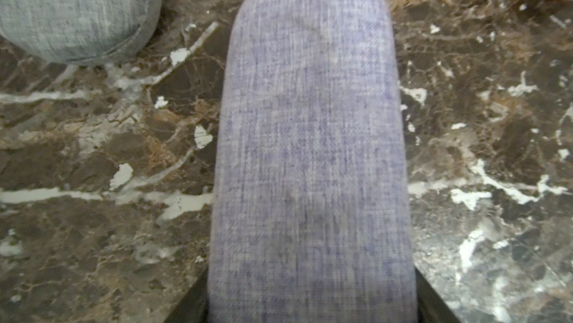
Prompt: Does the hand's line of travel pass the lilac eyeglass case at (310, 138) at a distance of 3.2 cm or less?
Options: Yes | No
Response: No

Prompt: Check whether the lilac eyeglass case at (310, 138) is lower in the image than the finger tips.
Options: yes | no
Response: no

